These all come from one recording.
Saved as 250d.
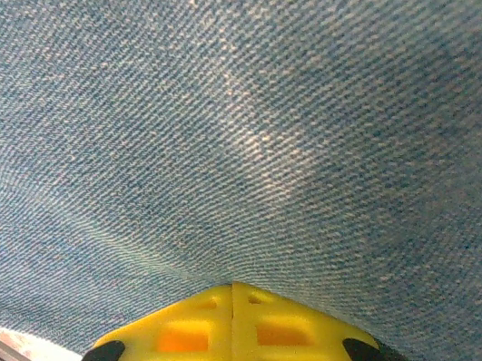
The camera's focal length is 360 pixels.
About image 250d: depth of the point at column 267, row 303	0.078 m
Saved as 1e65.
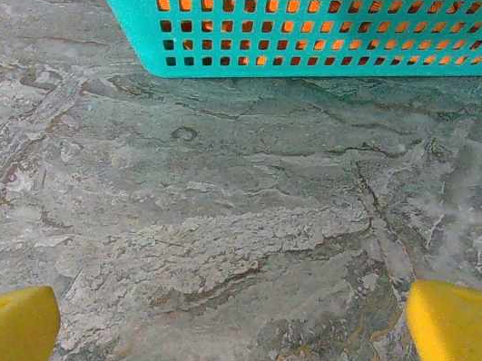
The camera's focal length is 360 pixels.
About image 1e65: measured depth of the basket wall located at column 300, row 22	0.183 m
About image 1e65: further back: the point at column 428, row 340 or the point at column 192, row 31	The point at column 192, row 31
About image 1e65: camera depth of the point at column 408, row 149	0.204 m
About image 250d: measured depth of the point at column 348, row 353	0.060 m
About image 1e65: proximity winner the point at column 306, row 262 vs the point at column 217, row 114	The point at column 306, row 262
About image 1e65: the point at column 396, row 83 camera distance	0.237 m
